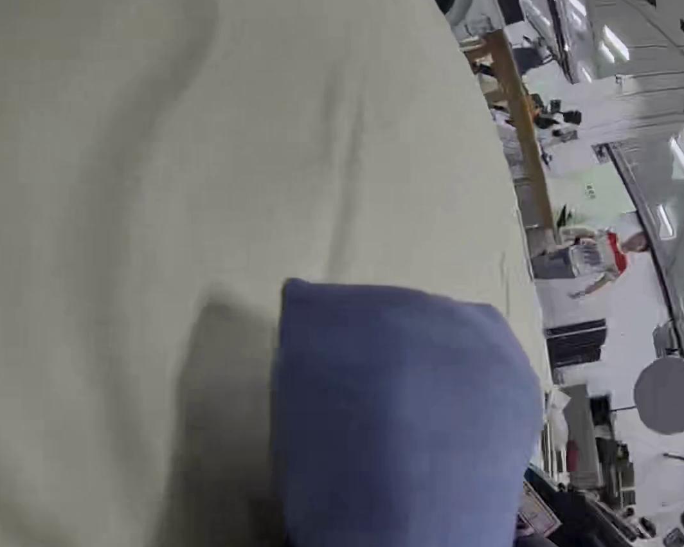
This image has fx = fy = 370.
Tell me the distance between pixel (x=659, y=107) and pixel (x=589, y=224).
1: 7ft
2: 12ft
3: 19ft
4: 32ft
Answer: 2
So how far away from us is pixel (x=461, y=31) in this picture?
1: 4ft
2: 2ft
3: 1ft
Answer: 1
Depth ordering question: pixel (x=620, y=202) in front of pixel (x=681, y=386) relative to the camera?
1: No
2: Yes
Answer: 1
